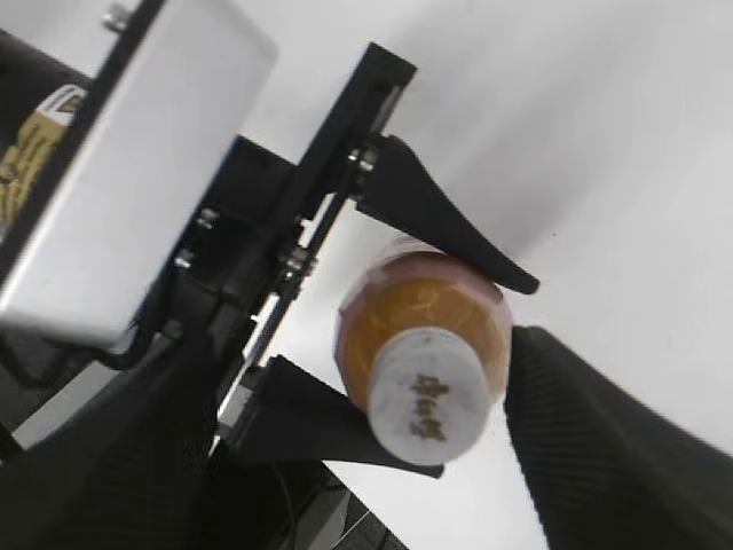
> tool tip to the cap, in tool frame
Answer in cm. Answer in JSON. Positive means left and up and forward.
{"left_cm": -1.6, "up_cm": -1.3, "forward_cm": 0.8}
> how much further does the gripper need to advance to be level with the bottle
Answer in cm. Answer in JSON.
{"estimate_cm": 1.9}
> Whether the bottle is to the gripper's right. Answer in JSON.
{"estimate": true}
